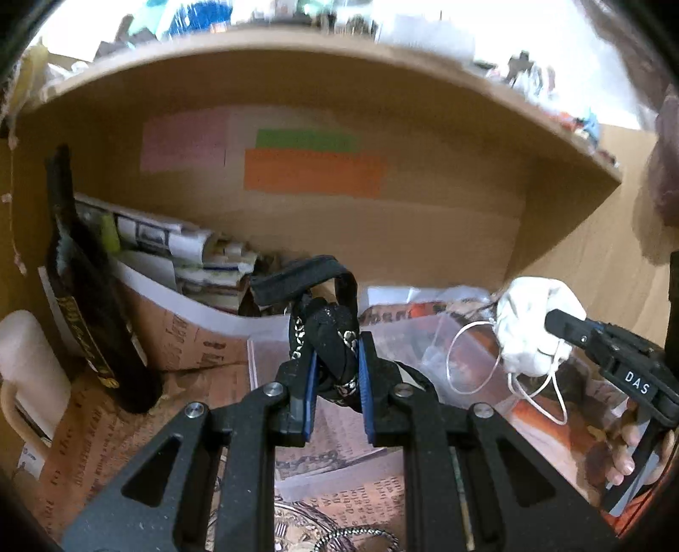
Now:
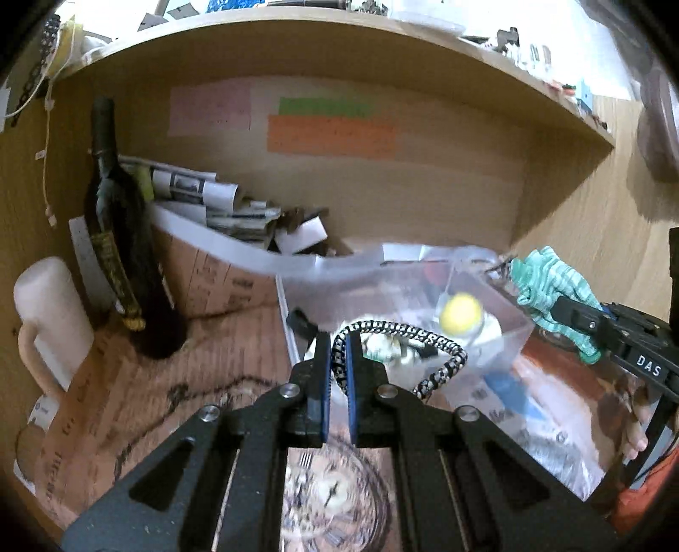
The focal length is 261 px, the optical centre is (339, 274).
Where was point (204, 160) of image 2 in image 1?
[177, 199]
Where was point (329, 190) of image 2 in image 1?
[310, 232]
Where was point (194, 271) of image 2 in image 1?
[163, 330]
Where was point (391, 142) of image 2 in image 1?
[378, 179]
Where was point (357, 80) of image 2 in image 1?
[343, 109]
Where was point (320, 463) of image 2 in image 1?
[295, 533]
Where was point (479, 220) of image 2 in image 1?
[472, 258]
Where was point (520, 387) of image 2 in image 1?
hidden
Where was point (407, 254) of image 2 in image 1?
[394, 297]
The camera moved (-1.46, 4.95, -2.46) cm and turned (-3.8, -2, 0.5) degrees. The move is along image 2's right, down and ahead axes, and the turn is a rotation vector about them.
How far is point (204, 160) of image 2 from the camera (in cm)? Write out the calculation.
Match in image 1: (177, 199)
Lens distortion: too large to triangulate
Depth ≈ 35.2 cm
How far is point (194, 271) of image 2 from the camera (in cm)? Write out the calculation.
Match in image 1: (163, 330)
Lens distortion: too large to triangulate
Depth ≈ 26.6 cm
